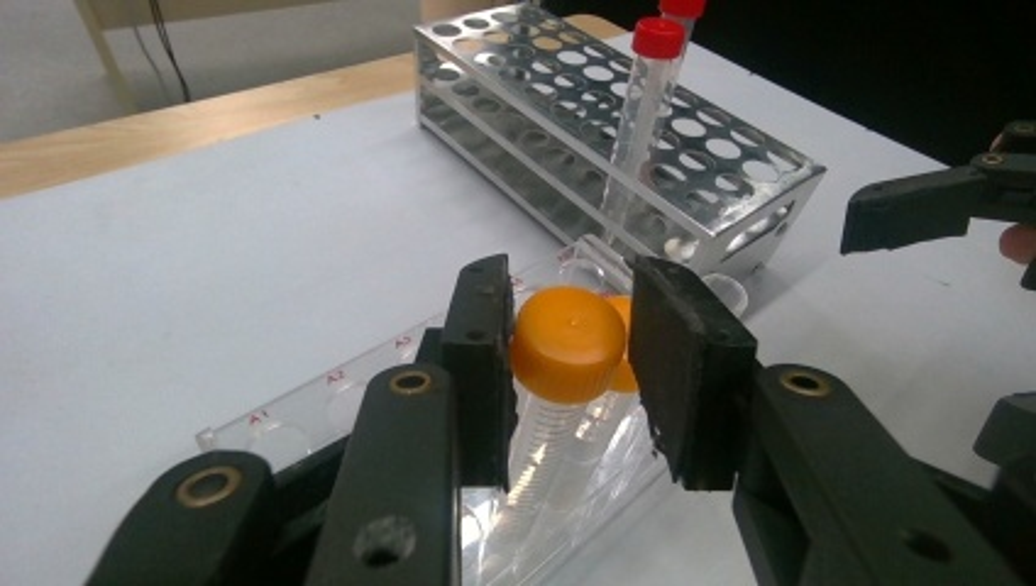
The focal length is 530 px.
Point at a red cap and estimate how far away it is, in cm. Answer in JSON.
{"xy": [660, 32], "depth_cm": 21.7}
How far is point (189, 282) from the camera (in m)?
0.274
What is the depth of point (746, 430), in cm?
7.1
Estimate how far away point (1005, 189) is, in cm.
16.8
